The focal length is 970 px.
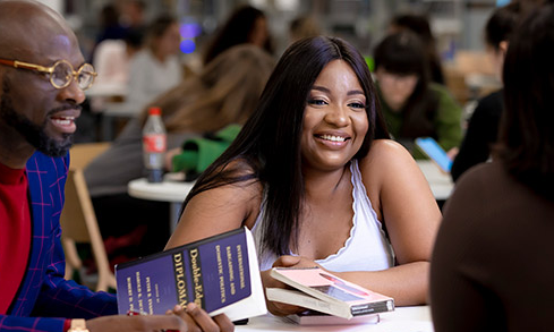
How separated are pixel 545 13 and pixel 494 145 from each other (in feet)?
0.58

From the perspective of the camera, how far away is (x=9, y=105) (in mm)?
1574

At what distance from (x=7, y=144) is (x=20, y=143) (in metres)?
0.02

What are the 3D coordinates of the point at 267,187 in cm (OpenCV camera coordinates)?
(-2, 5, 221)

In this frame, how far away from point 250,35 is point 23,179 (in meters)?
4.83

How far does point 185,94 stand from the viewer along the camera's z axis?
4656mm

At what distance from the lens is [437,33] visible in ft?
43.7

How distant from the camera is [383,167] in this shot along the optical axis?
2266 millimetres

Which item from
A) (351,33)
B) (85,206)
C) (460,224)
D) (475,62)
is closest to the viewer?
(460,224)

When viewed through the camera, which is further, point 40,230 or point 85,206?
point 85,206

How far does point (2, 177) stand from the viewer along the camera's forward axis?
166 centimetres

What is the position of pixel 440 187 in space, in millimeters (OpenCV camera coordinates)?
(661, 87, 3927)

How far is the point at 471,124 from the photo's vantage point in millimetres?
3805

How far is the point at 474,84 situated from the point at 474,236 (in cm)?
837

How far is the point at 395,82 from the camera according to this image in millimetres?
5061

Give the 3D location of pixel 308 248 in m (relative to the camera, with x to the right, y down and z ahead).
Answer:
(0.07, 0.19, 2.21)

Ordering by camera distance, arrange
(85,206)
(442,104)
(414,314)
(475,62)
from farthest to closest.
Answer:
(475,62), (442,104), (85,206), (414,314)

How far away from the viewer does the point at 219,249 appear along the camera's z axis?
163cm

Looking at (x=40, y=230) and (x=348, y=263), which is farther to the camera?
(x=348, y=263)

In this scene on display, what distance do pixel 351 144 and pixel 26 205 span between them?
31.8 inches

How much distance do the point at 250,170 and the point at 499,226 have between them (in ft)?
3.52

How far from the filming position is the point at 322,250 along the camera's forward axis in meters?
2.22

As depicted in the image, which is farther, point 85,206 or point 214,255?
point 85,206
